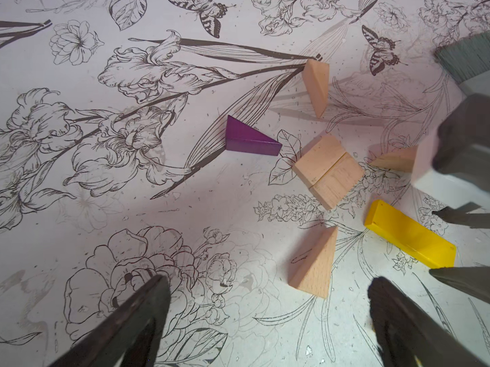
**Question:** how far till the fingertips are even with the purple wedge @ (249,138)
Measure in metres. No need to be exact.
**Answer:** Around 0.15 metres to go.

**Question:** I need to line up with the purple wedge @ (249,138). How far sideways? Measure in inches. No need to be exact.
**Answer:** About 1 inch to the left, I think.

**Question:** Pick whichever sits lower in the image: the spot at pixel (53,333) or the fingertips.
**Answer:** The spot at pixel (53,333) is lower in the image.

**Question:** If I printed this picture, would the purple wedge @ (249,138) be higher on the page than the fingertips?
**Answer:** Yes.

